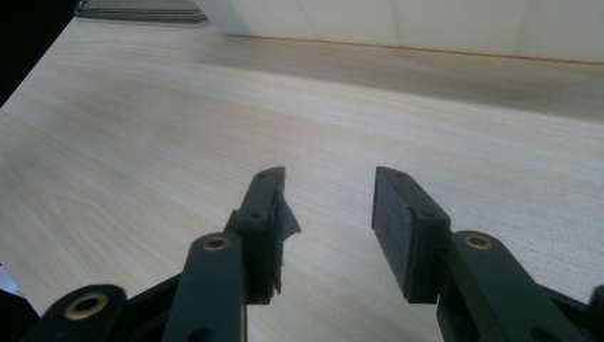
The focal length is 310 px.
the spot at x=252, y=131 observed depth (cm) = 20.4
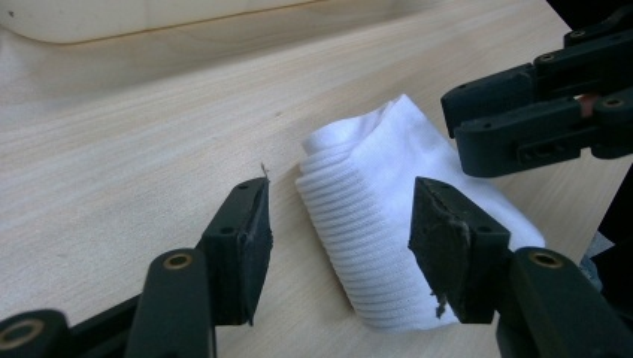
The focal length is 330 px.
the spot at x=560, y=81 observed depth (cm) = 13.9
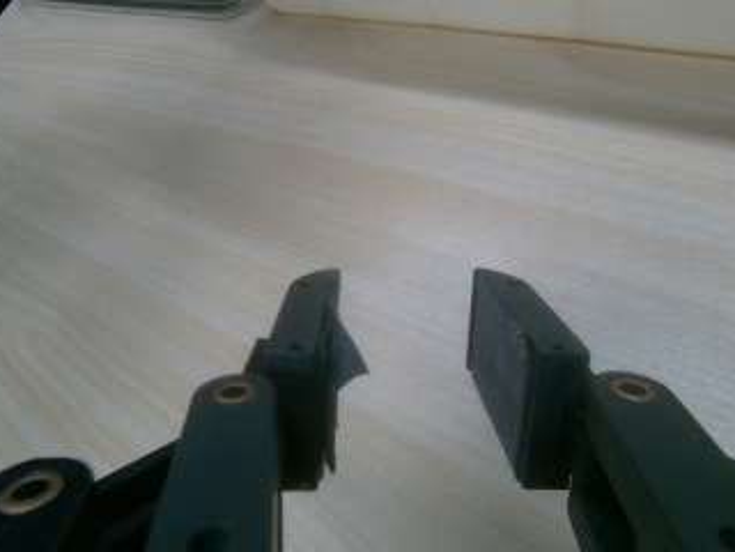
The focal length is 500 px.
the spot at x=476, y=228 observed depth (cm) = 16.3
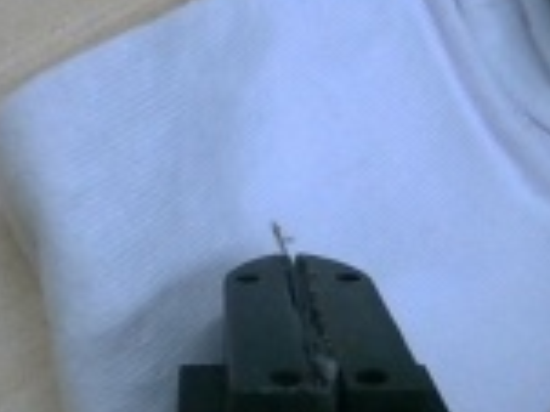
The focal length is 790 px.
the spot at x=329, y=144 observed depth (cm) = 12.0
